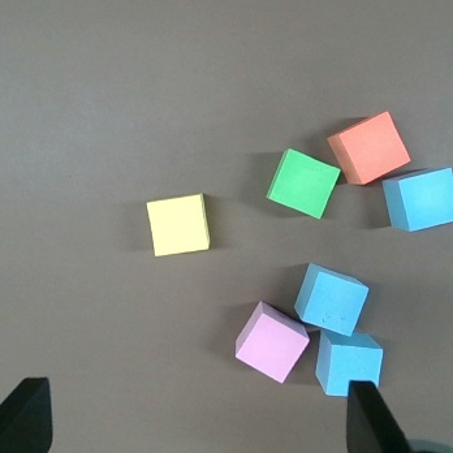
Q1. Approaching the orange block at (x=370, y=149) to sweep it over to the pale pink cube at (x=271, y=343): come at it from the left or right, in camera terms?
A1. right

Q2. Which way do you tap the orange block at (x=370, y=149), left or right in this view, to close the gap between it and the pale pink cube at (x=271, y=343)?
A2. left

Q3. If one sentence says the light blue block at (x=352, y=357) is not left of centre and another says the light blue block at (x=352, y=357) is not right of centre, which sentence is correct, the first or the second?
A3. the first

